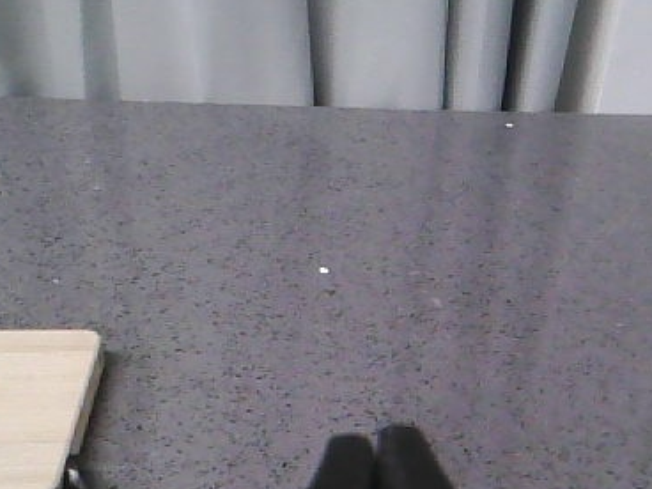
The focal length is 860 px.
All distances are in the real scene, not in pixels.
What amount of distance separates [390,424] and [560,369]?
10.1 cm

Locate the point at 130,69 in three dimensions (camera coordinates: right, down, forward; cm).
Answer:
(-16.1, -14.4, 73.4)

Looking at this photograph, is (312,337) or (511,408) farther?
(312,337)

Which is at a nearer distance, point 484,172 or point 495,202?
point 495,202

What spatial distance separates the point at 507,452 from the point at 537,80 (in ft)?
1.360

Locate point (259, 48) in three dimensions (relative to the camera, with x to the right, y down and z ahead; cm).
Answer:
(-5.2, -15.6, 70.0)

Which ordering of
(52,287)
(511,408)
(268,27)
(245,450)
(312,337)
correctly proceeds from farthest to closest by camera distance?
1. (268,27)
2. (52,287)
3. (312,337)
4. (511,408)
5. (245,450)

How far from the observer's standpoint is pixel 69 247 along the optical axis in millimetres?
533

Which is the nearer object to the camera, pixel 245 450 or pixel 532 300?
pixel 245 450

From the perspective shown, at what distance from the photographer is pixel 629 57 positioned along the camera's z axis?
711 millimetres

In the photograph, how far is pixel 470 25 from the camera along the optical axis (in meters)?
0.690

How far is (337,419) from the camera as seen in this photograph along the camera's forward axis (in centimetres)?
41.3

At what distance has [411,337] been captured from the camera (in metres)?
0.467

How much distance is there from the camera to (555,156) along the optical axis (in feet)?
2.169

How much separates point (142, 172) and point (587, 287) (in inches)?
12.31

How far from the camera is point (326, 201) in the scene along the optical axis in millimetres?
591

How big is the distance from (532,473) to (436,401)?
6.1 centimetres

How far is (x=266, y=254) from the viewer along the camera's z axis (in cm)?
53.4

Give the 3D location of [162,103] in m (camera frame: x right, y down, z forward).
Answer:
(-0.132, -0.114, 0.718)

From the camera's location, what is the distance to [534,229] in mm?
567

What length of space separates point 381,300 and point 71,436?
189 mm

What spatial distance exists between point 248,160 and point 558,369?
29.1 centimetres

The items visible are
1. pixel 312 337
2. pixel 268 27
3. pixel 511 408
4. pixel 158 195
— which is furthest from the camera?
pixel 268 27
